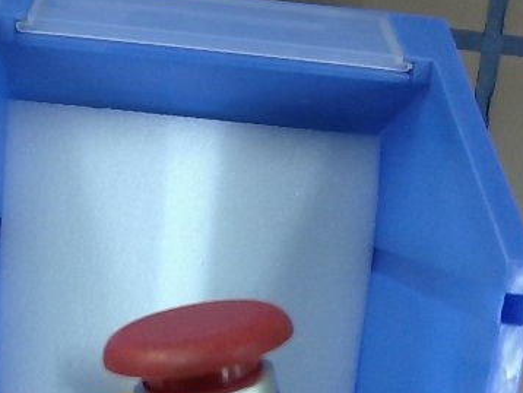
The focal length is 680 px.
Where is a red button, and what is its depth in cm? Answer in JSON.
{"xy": [200, 346], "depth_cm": 14.0}
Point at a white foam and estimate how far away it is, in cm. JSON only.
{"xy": [139, 214], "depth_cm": 31.5}
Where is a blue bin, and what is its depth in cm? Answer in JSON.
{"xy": [38, 38], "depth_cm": 26.3}
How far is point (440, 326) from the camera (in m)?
0.259
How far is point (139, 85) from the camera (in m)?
0.289
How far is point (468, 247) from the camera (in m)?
0.243
